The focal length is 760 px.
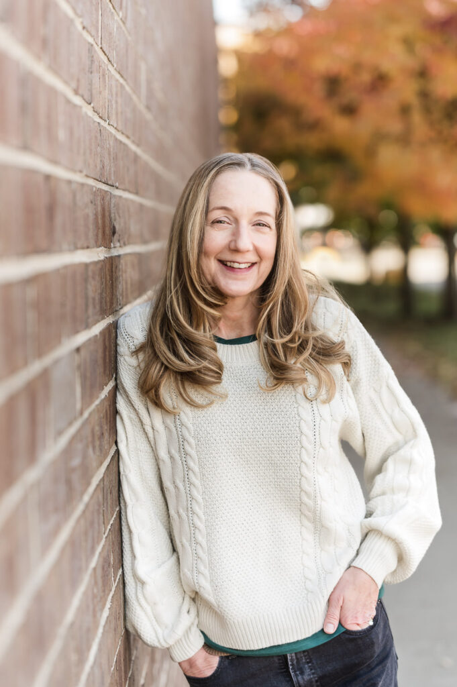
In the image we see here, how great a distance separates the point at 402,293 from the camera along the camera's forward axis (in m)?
20.4

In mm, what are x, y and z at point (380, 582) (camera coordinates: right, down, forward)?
(426, 667, 2125)

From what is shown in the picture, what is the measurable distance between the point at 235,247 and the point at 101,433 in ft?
2.03

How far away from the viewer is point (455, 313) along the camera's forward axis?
60.8ft

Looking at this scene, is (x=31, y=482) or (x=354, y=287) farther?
(x=354, y=287)

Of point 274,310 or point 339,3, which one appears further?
point 339,3

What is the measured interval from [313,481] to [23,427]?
1.15 m

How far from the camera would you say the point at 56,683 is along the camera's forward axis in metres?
1.30

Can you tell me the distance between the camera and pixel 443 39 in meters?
8.55

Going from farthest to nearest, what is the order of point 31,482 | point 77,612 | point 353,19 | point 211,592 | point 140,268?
point 353,19 > point 140,268 > point 211,592 > point 77,612 > point 31,482

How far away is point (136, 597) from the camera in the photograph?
2094mm

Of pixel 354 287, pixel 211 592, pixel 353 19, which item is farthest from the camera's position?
pixel 354 287

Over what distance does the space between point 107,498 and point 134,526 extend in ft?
0.71

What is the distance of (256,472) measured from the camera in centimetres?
207

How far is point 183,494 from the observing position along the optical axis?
2078 mm

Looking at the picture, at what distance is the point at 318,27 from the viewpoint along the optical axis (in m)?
9.60

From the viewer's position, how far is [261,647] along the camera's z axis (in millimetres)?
2055

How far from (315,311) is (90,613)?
104 centimetres

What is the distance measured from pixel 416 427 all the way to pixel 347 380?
0.79 feet

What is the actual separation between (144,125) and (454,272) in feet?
53.5

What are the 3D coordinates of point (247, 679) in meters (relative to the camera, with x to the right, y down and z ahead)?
(0.05, 0.93, 2.10)

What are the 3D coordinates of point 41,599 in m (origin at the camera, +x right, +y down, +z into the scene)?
(-0.29, 0.40, 1.20)
